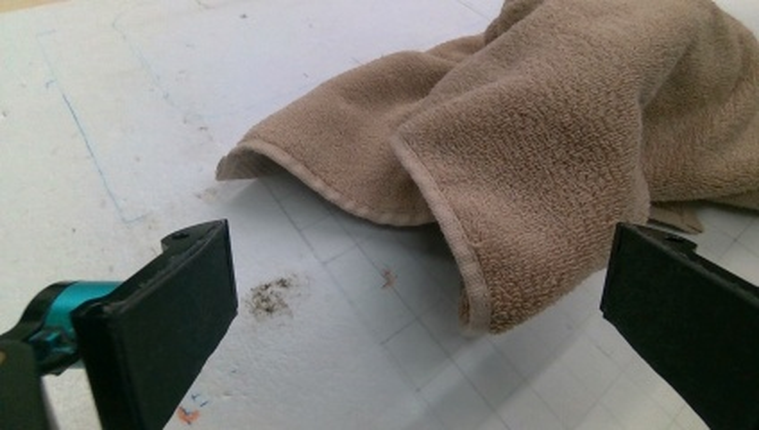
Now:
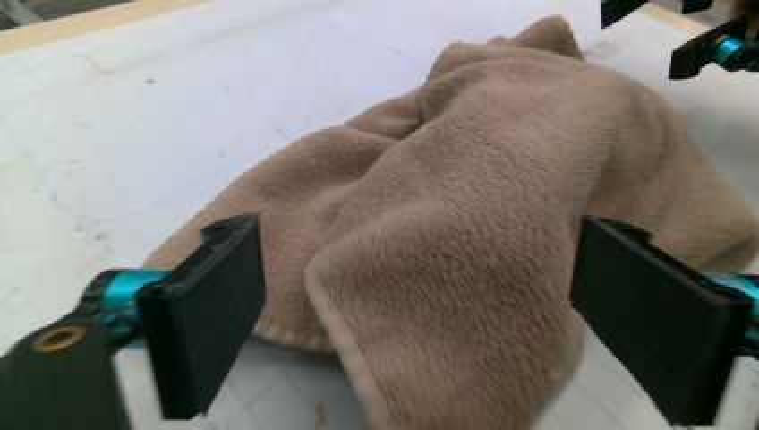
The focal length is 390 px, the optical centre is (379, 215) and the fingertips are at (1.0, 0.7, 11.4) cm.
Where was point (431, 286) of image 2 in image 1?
[506, 142]
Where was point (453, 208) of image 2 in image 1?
[531, 77]
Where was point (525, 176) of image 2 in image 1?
[601, 52]
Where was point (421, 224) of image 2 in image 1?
[500, 90]
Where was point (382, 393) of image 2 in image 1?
[458, 217]
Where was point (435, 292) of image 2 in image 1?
[509, 147]
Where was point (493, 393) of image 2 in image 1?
[557, 230]
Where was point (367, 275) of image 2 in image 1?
[448, 131]
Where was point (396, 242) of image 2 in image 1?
[476, 104]
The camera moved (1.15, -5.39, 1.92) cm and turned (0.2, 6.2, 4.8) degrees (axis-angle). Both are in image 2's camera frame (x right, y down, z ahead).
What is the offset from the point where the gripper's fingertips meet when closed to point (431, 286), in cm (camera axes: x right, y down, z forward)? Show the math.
Same point in image 1: (506, 142)
Lens distortion: small
Corrected for the turn = (506, 142) rotated by (-0.2, -6.2, -4.8) degrees = (454, 137)
Disparity in y = 137 - 286 = -149 px
Pixels from centre = 137 - 215 = -78 px
Depth = (focal length * move down - pixels from centre * move ahead) / disparity = (390 * (-5.39) - (-78) * 1.92) / (-149) = (-2102.1 - (-149.76)) / (-149) = -1952.34 / (-149) = 13.1 cm
Right of the camera = (x - centre x) * depth / focal length = (431 - 379) * 13.1 / 390 = 1.7 cm
Down from the camera = (y - centre y) * depth / focal length = (286 - 215) * 13.1 / 390 = 2.4 cm
From the fingertips = (right, down, depth) - fingertips = (1.7, 2.4, 13.1) - (1.0, 0.7, 11.4) = (0.7, 1.7, 1.7) cm
Between the fingers? no
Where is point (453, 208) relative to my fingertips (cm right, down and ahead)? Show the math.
Same point in image 1: (531, 77)
Lens distortion: small
Corrected for the turn = (531, 77) rotated by (-0.2, -6.2, -4.8) degrees = (473, 73)
Disparity in y = 73 - 208 = -135 px
Pixels from centre = 73 - 215 = -142 px
Depth = (focal length * move down - pixels from centre * move ahead) / disparity = (390 * (-5.39) - (-142) * 1.92) / (-135) = (-2102.1 - (-272.64)) / (-135) = -1829.46 / (-135) = 13.6 cm
Right of the camera = (x - centre x) * depth / focal length = (453 - 379) * 13.6 / 390 = 2.6 cm
Down from the camera = (y - centre y) * depth / focal length = (208 - 215) * 13.6 / 390 = -0.2 cm
From the fingertips = (right, down, depth) - fingertips = (2.6, -0.2, 13.6) - (1.0, 0.7, 11.4) = (1.6, -0.9, 2.2) cm
Between the fingers? no
